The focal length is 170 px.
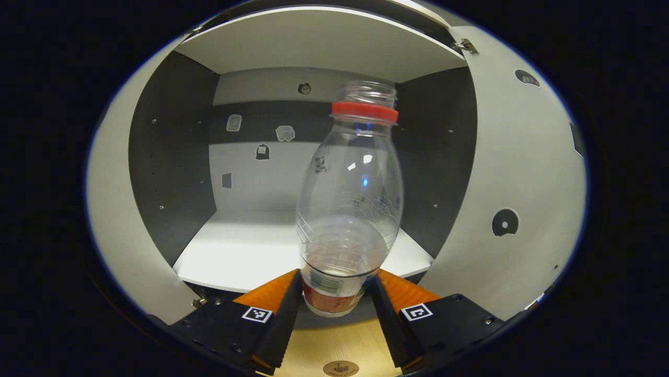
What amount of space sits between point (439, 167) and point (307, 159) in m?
0.30

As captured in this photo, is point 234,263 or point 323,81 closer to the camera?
point 234,263

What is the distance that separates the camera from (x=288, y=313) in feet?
0.25

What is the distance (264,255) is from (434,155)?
1.256 ft

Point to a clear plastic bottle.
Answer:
(349, 199)

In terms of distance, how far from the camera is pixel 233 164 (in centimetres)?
36.6

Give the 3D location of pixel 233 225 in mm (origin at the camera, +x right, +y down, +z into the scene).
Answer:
(-238, 96, 338)

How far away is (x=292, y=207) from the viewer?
1.455ft

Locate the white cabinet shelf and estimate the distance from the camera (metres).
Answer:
(240,251), 0.258 metres

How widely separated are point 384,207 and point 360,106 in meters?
0.05

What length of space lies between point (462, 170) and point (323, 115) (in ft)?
1.08

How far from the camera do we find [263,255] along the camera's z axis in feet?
0.85

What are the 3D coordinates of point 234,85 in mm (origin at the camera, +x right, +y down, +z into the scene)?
(-254, -303, 286)

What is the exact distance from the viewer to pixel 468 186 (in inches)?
7.56

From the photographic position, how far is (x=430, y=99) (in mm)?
255

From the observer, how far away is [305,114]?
36.1cm

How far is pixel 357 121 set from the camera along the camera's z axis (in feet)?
0.22

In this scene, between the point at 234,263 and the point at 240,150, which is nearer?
the point at 234,263

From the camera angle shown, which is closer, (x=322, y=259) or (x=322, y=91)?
(x=322, y=259)
